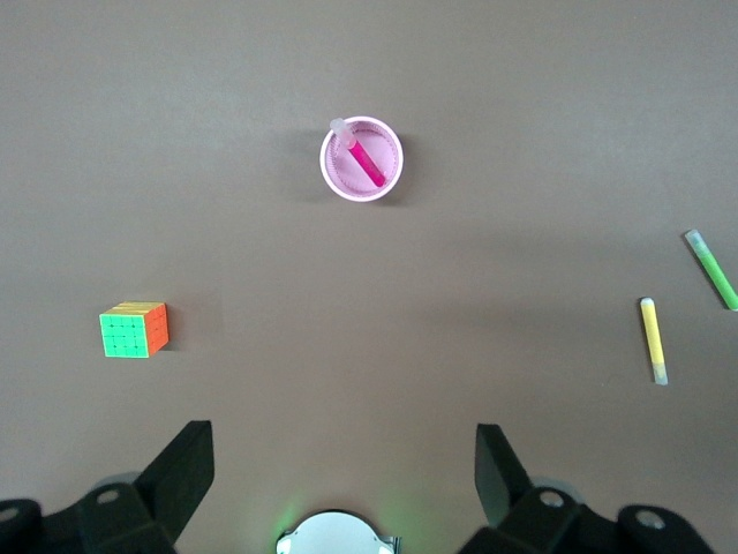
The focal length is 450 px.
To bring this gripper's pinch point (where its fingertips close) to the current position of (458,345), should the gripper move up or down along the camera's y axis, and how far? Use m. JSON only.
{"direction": "down", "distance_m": 0.028}

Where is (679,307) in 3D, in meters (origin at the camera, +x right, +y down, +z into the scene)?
(0.425, 0.035, 0.612)

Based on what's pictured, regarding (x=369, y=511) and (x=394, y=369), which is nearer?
(x=394, y=369)

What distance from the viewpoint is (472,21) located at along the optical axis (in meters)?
0.534

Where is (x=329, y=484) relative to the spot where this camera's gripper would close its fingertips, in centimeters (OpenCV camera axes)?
(-5.7, 25.3, 53.1)

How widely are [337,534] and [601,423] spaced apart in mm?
439

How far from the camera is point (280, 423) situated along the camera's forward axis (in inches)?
26.46

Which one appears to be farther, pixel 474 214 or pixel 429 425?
pixel 429 425

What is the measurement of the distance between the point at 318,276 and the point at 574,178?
14.19 inches

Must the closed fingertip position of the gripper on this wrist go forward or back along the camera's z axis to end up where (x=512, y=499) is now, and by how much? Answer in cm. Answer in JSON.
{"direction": "back", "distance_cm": 5.1}

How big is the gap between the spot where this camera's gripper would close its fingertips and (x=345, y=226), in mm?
455

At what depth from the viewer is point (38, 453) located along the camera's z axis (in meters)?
0.696

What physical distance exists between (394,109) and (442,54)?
8.5 cm

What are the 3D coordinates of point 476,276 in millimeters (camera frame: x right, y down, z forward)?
(143, -8, 610)

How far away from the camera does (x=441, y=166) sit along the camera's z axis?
22.69 inches

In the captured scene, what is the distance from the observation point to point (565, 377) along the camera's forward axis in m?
0.641

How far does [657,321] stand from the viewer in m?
0.618

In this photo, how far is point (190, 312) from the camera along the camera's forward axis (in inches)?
24.94

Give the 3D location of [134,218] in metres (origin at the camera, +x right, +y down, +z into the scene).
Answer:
(-0.323, -0.086, 0.604)

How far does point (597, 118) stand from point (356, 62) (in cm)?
30.9

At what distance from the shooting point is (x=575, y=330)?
624 millimetres

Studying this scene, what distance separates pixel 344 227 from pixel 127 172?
11.68 inches

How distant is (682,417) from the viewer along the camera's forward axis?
651 mm

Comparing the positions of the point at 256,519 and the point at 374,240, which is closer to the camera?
the point at 374,240

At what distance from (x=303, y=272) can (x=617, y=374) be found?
47.0 cm
